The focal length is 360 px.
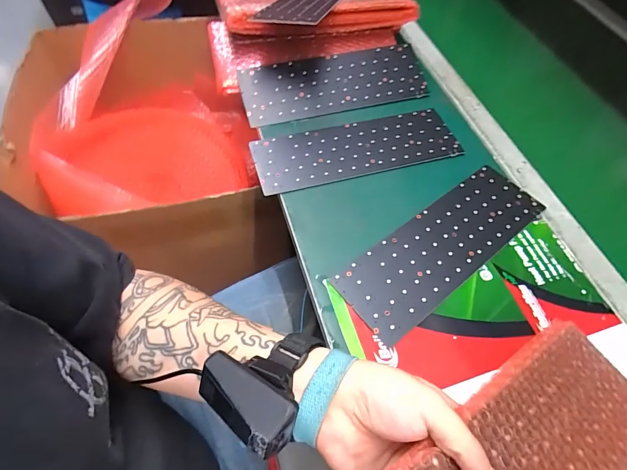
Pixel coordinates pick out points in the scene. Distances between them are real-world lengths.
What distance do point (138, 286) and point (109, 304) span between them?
0.039 meters

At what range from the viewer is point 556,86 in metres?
1.129

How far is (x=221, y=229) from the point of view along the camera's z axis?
2.390 ft

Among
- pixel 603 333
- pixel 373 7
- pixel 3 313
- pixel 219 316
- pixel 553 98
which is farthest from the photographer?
pixel 553 98

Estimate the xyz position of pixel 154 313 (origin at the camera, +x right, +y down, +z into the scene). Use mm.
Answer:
(-132, 65, 298)

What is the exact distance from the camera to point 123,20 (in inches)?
35.76

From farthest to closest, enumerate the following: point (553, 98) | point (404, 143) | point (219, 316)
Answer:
point (553, 98) > point (404, 143) > point (219, 316)

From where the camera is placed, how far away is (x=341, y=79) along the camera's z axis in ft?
1.787

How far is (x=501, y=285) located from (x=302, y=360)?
0.262 metres

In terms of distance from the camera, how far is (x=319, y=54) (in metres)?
0.555

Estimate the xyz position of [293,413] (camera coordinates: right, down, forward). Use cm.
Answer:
(-1.2, 10.8, 21.7)

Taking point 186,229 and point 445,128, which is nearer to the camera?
point 445,128

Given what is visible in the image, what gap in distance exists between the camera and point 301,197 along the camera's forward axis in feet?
1.498

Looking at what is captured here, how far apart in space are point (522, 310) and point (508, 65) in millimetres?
1148

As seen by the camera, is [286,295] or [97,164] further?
[97,164]

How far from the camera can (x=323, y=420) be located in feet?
0.782

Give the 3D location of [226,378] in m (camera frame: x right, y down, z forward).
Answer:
(-0.056, 0.092, 0.231)

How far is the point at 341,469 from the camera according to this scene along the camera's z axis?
0.236 metres

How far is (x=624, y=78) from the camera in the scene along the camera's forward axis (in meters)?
0.980

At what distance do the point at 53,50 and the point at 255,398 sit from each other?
4.063 ft

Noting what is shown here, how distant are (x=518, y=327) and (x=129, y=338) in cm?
37.3

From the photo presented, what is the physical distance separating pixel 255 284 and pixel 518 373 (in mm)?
390

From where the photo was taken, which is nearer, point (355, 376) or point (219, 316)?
point (355, 376)
